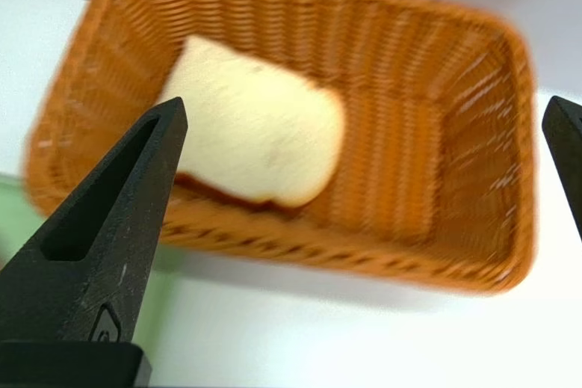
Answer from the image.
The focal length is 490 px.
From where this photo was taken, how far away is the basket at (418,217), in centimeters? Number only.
36.0

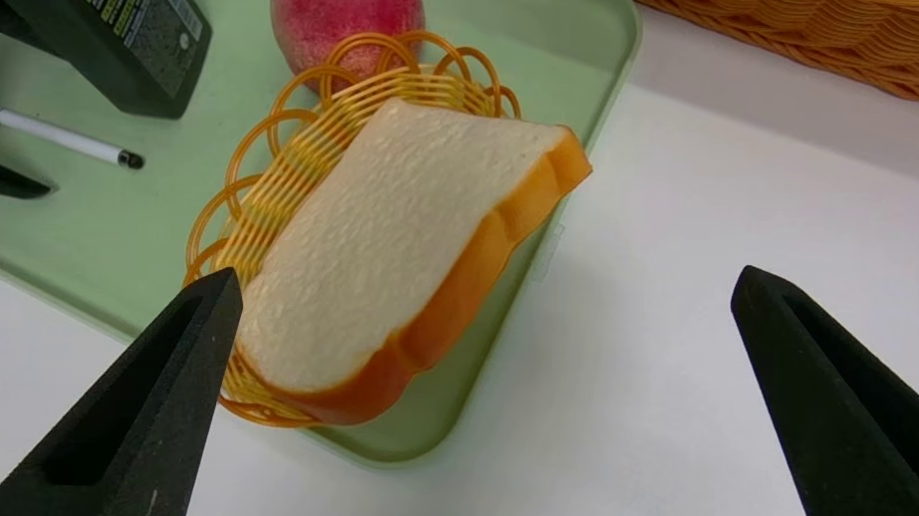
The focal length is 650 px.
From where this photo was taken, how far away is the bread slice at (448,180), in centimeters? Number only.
23.7

